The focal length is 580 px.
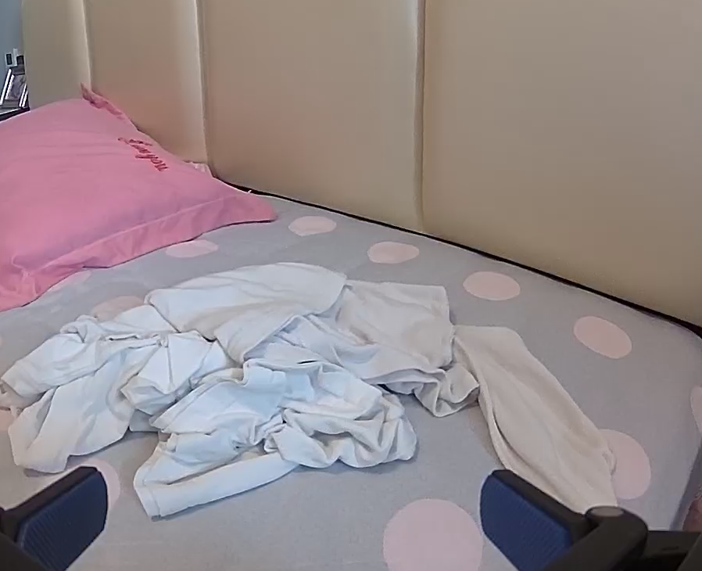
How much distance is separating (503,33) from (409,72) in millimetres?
151

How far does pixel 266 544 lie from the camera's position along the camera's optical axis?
1.157 feet

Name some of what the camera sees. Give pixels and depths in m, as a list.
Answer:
- pink pillow [80,206]: 0.762 m
- cream padded headboard [463,66]: 0.701 m
- crumpled white garment [260,371]: 0.415 m

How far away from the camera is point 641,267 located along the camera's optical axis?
636 mm

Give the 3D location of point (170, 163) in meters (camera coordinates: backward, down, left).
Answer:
(-0.855, -0.190, 0.272)

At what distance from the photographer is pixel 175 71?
106.3cm

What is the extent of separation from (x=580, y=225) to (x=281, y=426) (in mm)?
455

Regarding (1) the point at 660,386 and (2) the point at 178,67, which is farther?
(2) the point at 178,67

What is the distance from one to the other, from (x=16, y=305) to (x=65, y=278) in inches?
3.34

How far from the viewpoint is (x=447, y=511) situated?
380 millimetres

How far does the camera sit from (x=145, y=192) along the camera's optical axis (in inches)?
31.64

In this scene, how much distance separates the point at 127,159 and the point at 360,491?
2.181ft

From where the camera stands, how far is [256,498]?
1.278ft

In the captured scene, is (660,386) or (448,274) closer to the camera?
(660,386)

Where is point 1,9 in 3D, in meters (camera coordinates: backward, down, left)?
(-1.771, -1.094, 1.293)

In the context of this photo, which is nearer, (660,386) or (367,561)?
(367,561)

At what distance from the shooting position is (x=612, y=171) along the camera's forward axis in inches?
24.60

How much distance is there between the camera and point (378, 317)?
0.551m
